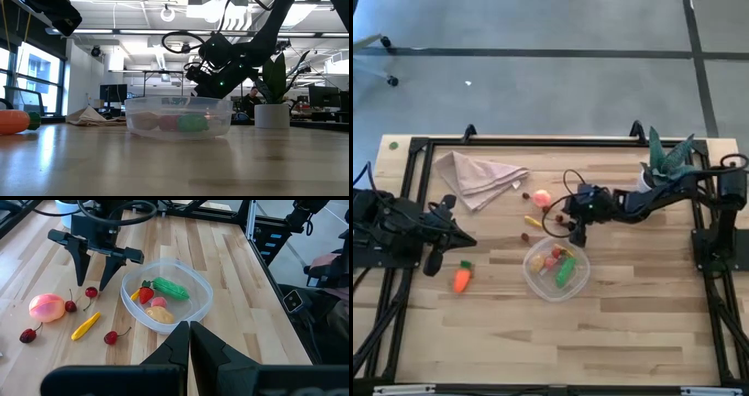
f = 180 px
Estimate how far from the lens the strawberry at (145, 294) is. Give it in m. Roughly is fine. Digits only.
0.38
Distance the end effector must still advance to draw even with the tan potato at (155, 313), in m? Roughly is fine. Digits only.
0.22
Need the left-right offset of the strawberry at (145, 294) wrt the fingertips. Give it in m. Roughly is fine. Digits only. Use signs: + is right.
-0.08
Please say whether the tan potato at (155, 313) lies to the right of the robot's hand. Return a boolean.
false
